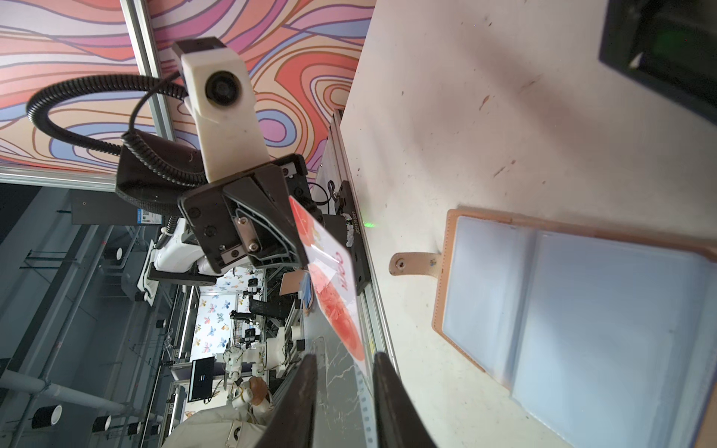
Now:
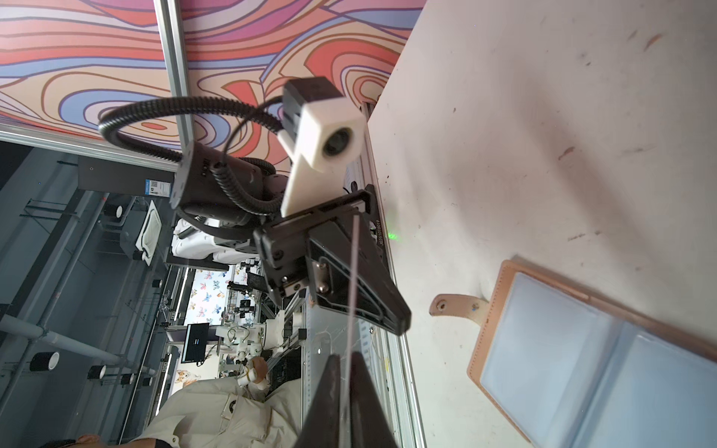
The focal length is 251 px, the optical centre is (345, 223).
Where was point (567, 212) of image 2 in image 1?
[490, 152]
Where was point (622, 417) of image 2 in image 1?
[544, 315]
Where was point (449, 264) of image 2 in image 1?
[411, 232]
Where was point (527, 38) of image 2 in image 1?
[446, 16]
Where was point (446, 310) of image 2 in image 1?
[406, 268]
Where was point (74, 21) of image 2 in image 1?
[59, 63]
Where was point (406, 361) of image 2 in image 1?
[386, 338]
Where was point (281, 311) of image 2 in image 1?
[281, 329]
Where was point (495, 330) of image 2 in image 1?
[449, 277]
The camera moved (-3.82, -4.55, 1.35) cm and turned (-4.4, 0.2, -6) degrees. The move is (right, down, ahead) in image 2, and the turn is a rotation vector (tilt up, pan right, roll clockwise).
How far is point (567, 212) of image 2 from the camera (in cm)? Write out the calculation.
Same point in image 1: (490, 152)
Lens distortion: small
Without the rotation = (490, 152) rotated by (4.4, -0.2, 6) degrees = (500, 147)
Parallax in x = 500 - 567 = -67 px
Pixels from centre = 500 - 345 = 155 px
Depth = (focal length * move right - pixels from centre * move ahead) / parallax = (251 * (-3.82) - 155 * 1.35) / (-67) = (-958.82 - 209.25) / (-67) = -1168.07 / (-67) = 17.4 cm
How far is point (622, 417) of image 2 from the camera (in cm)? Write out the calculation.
Same point in image 1: (544, 315)
Lens distortion: small, but non-square pixels can throw off triangulation
Depth ~ 12.9 cm
